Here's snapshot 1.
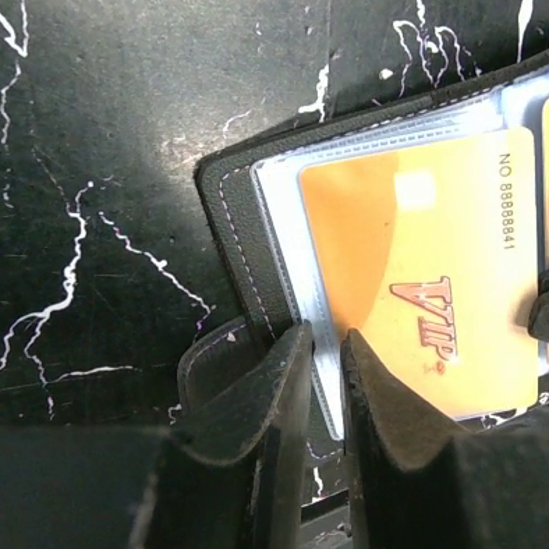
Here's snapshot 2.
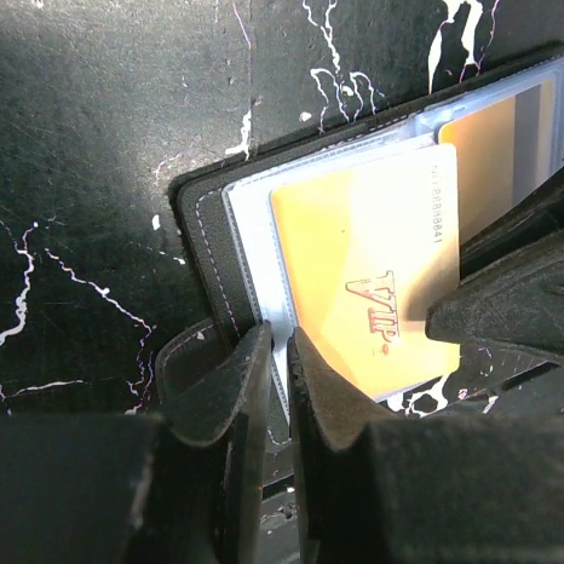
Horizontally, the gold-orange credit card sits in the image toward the right.
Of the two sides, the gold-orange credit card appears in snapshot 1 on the right.
